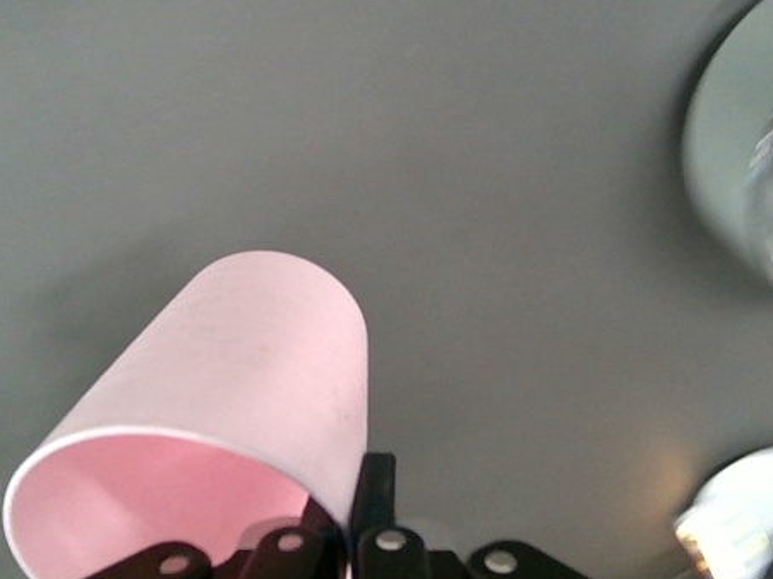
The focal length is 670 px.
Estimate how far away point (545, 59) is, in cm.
51.9
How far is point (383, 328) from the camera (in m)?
0.64
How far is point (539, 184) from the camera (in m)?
0.57
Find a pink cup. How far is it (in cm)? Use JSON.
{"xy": [228, 418], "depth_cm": 12.5}
